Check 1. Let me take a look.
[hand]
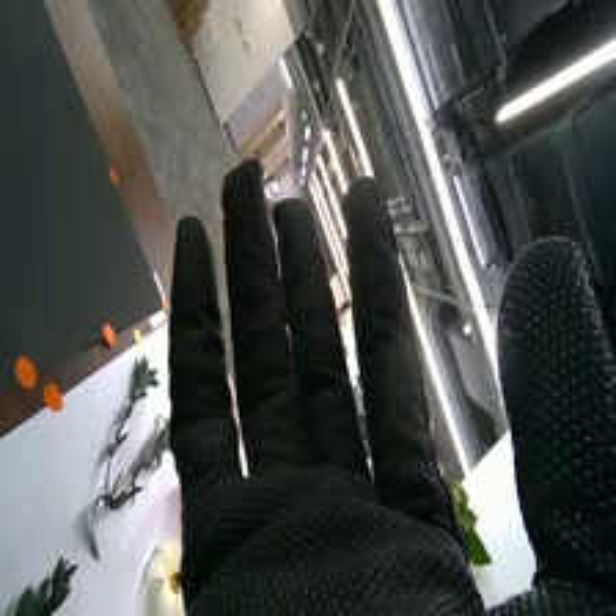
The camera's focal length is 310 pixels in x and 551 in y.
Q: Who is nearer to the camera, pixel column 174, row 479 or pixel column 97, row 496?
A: Pixel column 97, row 496
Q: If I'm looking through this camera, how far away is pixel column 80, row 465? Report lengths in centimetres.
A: ~21.1 centimeters
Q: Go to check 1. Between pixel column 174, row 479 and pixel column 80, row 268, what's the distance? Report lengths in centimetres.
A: ~13.7 centimeters
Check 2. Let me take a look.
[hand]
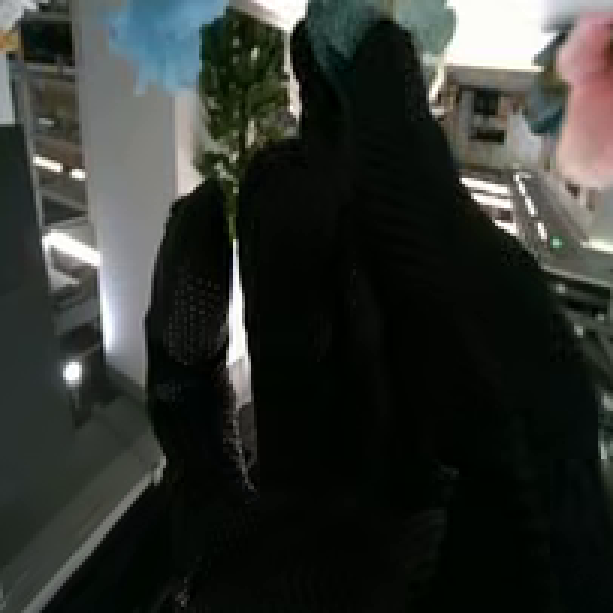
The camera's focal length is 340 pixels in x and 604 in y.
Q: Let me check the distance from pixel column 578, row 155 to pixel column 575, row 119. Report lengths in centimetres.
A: ~0.7 centimeters
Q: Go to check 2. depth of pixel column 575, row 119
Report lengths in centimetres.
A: ~11.6 centimeters
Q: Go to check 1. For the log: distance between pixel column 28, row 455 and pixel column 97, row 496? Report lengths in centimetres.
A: ~4.5 centimeters
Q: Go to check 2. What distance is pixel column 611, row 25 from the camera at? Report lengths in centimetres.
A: ~11.1 centimeters
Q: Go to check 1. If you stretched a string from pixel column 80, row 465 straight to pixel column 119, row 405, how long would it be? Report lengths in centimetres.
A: ~5.4 centimeters
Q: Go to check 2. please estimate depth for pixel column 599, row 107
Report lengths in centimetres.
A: ~11.0 centimeters
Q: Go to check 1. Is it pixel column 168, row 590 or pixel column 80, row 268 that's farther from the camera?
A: Pixel column 80, row 268
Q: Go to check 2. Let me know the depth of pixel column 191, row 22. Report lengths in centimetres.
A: ~11.0 centimeters
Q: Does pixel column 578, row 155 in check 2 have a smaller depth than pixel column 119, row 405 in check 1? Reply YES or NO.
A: YES
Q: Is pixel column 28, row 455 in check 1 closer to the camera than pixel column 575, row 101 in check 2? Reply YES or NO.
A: NO
